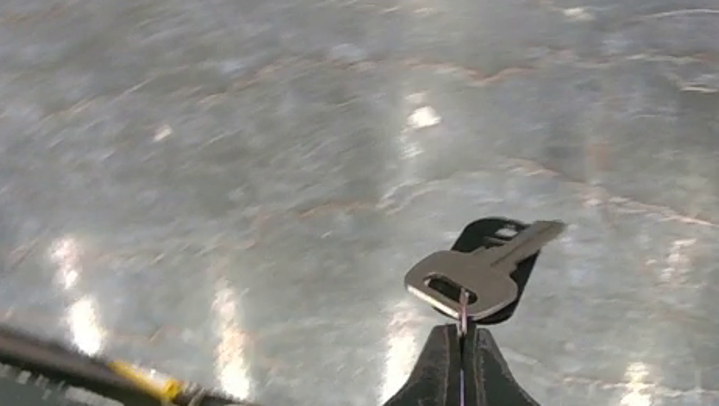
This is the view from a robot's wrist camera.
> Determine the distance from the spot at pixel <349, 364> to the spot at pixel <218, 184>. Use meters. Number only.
0.085
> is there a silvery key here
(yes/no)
Yes.
